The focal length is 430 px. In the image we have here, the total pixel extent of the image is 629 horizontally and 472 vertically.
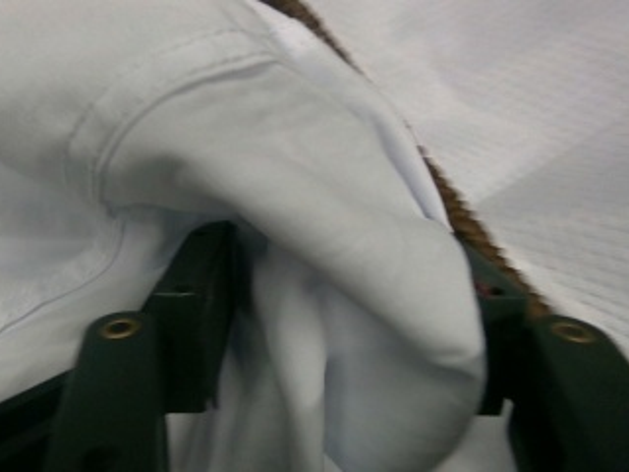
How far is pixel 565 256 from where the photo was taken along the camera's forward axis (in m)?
0.237

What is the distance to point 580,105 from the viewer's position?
268 millimetres

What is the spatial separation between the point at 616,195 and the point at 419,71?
0.426 ft

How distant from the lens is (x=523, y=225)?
0.240 metres

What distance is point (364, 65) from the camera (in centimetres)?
25.9

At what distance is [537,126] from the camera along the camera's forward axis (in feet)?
0.854

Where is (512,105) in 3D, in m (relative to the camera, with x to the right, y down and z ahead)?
(0.116, -0.077, 0.263)

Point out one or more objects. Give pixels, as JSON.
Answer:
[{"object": "garment", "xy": [205, 118]}]

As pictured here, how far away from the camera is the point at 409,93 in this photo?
0.844ft

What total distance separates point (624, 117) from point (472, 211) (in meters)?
0.118

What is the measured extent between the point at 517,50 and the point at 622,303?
0.523 ft

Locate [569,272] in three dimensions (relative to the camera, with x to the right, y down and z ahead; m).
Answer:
(0.133, 0.019, 0.235)

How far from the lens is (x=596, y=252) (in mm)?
240

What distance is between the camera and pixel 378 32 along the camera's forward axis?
0.267 meters

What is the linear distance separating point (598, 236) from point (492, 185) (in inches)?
2.42
